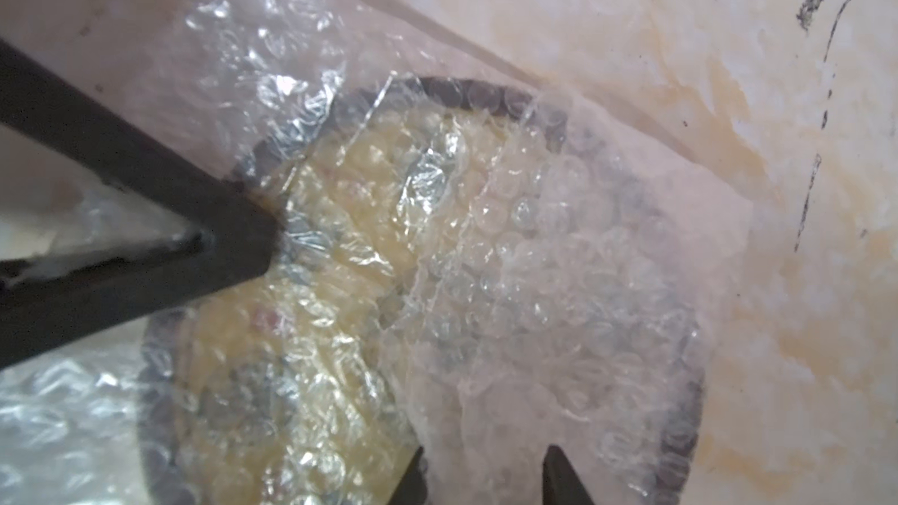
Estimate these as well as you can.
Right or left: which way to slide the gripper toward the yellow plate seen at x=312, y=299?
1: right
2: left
2
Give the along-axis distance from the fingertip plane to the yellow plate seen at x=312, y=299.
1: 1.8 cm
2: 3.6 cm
2
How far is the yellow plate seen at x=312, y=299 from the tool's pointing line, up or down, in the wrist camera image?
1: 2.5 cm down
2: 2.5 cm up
2
